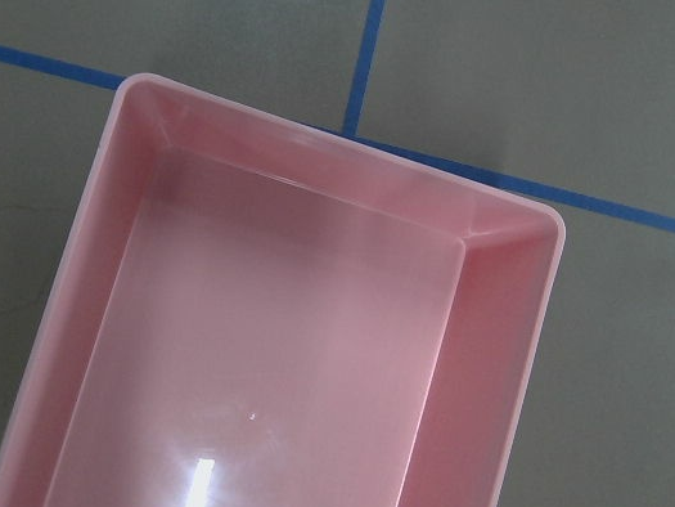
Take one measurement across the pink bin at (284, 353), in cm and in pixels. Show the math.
Physical span ≈ 24.5 cm
Edges: (45, 315), (504, 462)
Apparent span = √((504 − 45)² + (462 − 315)²) = 482 px
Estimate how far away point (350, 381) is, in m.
0.405
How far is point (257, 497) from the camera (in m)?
0.394
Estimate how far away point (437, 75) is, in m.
0.424
